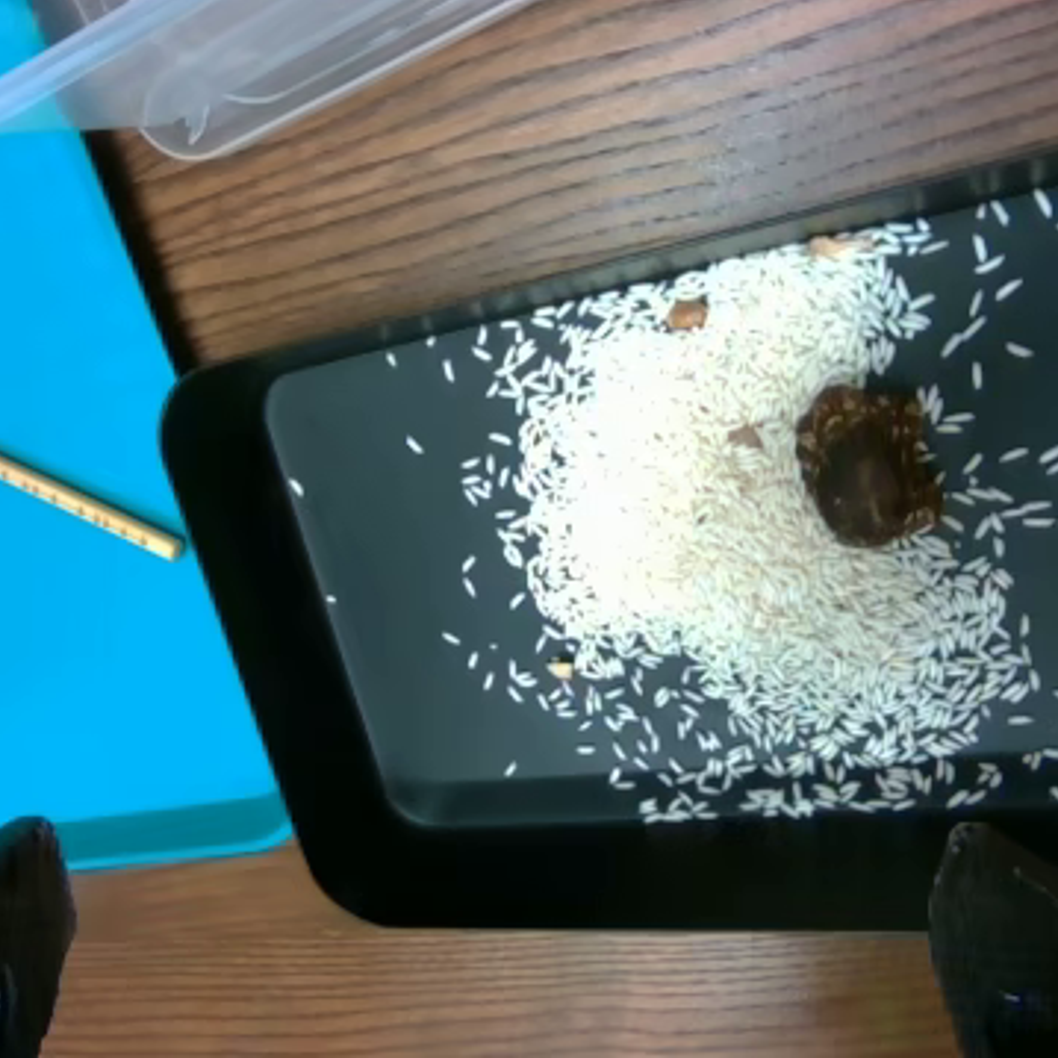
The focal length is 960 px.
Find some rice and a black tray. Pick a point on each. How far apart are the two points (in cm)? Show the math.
Rice: at (741, 587), depth ≈ 27.3 cm
Black tray: at (225, 470), depth ≈ 29.4 cm
Difference across the image ≈ 15.7 cm
Depth difference = 29.4 − 27.3 = 2.1 cm
Distance = √(difference across the image² + depth difference²) = √(15.7² + 2.1²) = 15.8 cm
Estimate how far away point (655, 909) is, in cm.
28.8
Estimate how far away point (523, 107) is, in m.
0.254
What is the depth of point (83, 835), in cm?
39.3
